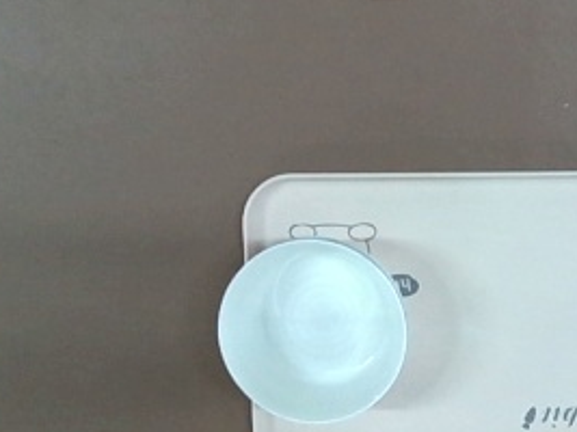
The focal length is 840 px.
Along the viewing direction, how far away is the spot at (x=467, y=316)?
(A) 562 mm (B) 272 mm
(A) 562 mm

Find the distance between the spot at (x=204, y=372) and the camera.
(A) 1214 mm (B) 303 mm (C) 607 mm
(C) 607 mm

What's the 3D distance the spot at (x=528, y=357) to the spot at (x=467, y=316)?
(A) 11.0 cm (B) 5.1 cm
(B) 5.1 cm

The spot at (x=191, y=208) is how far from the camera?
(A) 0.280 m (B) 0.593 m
(B) 0.593 m

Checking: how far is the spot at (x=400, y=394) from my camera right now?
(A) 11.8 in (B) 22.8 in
(B) 22.8 in

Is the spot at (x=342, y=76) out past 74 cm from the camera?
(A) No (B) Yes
(A) No

